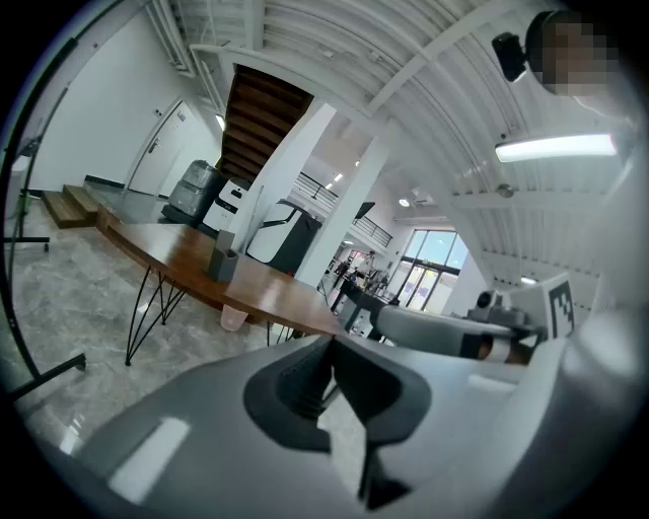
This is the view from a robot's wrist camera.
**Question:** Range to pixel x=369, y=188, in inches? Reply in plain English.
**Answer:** Measured from the camera, pixel x=369, y=188 is 57.7in away.

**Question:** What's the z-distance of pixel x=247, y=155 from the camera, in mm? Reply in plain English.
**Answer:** Along the camera's viewing axis, pixel x=247, y=155 is 2287mm out.

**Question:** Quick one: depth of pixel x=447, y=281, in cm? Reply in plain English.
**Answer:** Along the camera's viewing axis, pixel x=447, y=281 is 505.9cm out.

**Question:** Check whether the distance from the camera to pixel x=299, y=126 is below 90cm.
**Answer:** No

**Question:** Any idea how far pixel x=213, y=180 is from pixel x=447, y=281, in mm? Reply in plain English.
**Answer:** The vector from pixel x=213, y=180 to pixel x=447, y=281 has a length of 7526mm.

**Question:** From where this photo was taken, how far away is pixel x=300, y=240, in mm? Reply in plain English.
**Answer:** Measured from the camera, pixel x=300, y=240 is 1775mm away.

